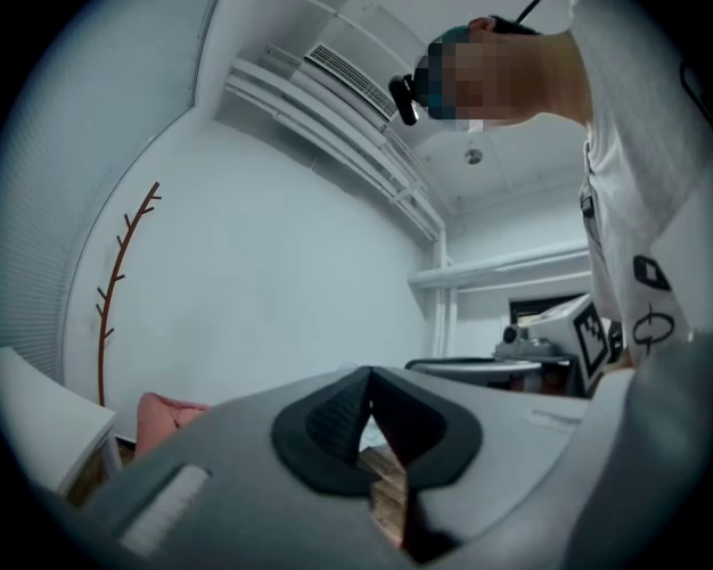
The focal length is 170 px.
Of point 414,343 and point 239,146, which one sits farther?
point 414,343

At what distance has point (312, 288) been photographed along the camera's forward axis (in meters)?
1.370

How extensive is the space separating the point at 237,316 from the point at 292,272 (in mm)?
508

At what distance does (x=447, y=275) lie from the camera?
1783mm

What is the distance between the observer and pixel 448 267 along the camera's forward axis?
5.798ft

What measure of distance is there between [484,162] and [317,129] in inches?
77.01

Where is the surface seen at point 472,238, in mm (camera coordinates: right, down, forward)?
(1529, -623, 1973)

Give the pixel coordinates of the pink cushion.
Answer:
(163,413)

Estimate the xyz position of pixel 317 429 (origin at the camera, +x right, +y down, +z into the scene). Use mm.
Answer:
(-19, 68, 65)

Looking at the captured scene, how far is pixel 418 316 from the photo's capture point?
2.272 metres

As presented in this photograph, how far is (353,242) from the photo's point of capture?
1.706 metres

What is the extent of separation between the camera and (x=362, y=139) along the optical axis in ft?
4.004

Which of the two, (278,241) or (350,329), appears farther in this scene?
(350,329)

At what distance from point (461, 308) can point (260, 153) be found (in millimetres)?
2779

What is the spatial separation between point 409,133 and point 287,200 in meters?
1.583

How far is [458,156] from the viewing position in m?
1.607

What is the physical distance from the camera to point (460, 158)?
1624 mm
